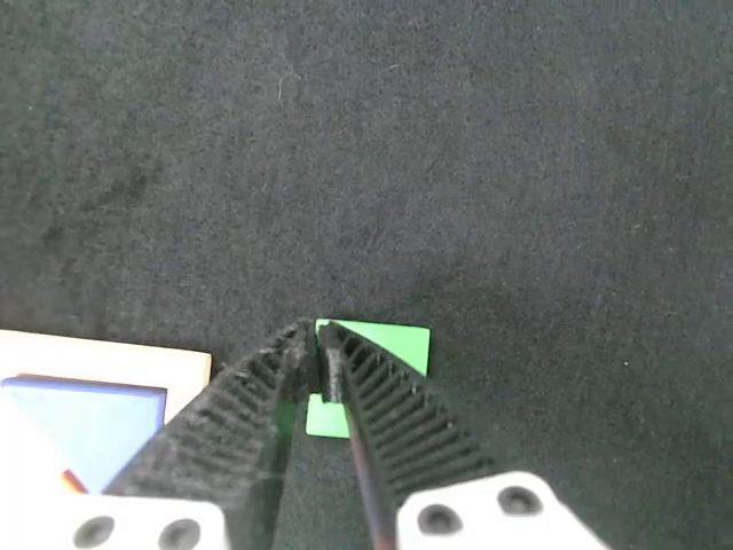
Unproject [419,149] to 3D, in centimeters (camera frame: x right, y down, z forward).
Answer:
(2.0, -3.9, 17.1)

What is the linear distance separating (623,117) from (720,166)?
0.128 feet

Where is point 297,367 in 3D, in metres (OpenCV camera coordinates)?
(-0.014, 0.022, 0.116)

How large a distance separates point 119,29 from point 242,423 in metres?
0.14

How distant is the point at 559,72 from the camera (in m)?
0.18

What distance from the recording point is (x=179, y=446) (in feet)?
0.29

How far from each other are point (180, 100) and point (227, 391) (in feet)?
0.34

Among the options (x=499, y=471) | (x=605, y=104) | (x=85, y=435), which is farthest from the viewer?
(x=605, y=104)

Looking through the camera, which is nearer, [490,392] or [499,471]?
[499,471]

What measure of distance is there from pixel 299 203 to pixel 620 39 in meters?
0.12

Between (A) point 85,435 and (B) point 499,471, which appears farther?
(A) point 85,435

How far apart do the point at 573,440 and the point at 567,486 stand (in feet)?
0.05

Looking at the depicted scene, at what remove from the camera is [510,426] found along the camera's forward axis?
6.80 inches

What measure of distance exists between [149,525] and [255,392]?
0.04 meters

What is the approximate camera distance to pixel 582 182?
0.18 meters

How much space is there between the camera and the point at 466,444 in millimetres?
89

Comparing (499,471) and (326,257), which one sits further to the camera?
(326,257)

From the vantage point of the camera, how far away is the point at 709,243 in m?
0.18

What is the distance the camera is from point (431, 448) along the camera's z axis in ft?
0.29

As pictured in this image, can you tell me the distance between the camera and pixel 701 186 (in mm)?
180

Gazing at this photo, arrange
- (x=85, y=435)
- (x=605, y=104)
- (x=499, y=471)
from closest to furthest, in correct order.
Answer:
(x=499, y=471) < (x=85, y=435) < (x=605, y=104)

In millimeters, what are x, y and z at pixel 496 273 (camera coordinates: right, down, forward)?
(46, 2, 173)

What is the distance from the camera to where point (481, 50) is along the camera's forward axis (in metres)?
0.17
